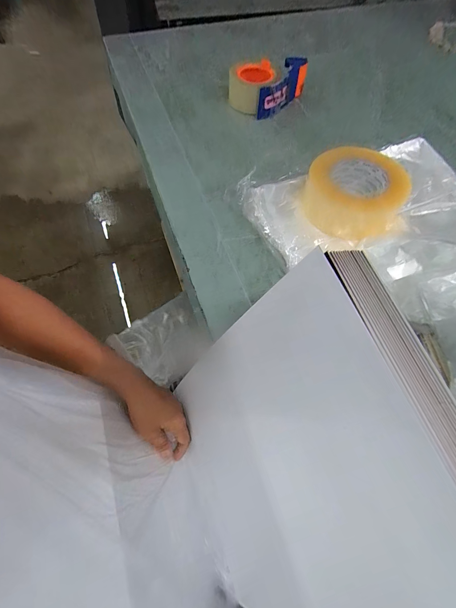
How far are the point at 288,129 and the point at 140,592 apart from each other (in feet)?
2.357

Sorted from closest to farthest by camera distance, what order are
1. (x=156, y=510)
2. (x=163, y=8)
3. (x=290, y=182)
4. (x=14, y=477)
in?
(x=14, y=477), (x=156, y=510), (x=290, y=182), (x=163, y=8)

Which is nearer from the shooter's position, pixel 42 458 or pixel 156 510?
pixel 42 458

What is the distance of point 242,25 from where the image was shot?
0.776 metres

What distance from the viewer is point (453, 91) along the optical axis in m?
0.662

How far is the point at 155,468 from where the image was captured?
0.363m

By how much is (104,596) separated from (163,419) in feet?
0.538

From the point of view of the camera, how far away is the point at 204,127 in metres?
0.555

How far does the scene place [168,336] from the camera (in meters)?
0.455

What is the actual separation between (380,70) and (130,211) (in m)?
1.240

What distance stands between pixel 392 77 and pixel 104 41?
2.588ft

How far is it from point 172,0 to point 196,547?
71.36 inches

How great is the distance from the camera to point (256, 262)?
1.363 feet

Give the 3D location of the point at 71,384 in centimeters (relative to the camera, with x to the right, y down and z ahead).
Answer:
(-14.9, 7.7, 27.3)

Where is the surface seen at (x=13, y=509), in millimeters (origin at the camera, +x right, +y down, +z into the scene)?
(-130, 124, 173)

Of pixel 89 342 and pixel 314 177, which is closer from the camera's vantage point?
pixel 89 342

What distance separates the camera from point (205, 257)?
0.420m

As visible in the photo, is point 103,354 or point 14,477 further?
point 103,354

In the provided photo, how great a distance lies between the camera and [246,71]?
57.7 cm

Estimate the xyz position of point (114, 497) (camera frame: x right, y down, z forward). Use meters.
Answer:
(-0.112, 0.192, 0.284)

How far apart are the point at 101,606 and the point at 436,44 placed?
1.318 metres

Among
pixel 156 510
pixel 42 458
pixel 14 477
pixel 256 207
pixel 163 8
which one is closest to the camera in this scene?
pixel 14 477

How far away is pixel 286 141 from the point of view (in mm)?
552
